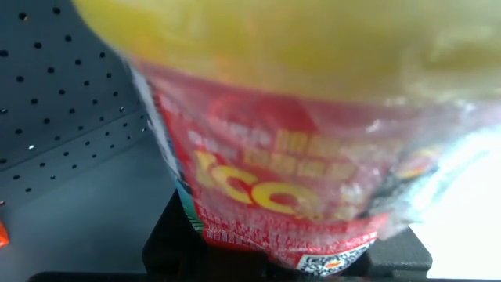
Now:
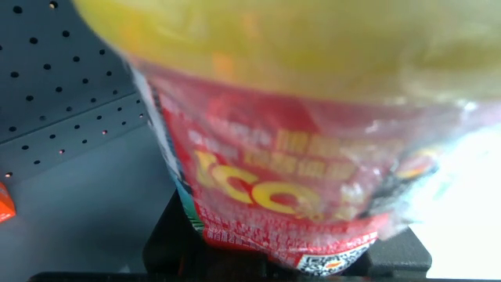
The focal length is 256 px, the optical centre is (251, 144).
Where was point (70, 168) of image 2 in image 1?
[61, 193]
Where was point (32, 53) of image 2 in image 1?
[19, 90]
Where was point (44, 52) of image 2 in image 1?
[31, 87]
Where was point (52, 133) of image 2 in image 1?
[42, 162]
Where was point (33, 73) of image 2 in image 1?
[21, 107]
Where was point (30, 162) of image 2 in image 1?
[22, 190]
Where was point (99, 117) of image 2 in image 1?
[87, 143]
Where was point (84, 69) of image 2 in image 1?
[71, 99]
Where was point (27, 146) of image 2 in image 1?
[18, 176]
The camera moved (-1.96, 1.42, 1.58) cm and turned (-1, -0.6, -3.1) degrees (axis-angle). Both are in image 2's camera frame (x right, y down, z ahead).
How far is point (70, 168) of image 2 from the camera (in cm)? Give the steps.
Same point in image 1: (61, 193)
Lens distortion: small
With the camera's turn undone = (61, 193) rotated by (1, 0.6, 3.1) degrees = (63, 178)
Disparity in y = 178 - 168 = 10 px
Pixels from centre = 178 - 144 = 34 px
Depth = (focal length × move down - pixels from centre × move ahead) / disparity = (256 × 1.42 - 34 × 1.58) / 10 = (363.52 - 53.72) / 10 = 309.8 / 10 = 31.0 cm
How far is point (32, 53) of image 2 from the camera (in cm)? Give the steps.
Same point in image 1: (19, 90)
Lens distortion: small
With the camera's turn undone = (19, 90) rotated by (1, 0.6, 3.1) degrees = (26, 73)
Disparity in y = 73 - 53 = 20 px
Pixels from centre = 73 - 144 = -71 px
Depth = (focal length × move down - pixels from centre × move ahead) / disparity = (256 × 1.42 - (-71) × 1.58) / 20 = (363.52 - (-112.18)) / 20 = 475.7 / 20 = 23.8 cm
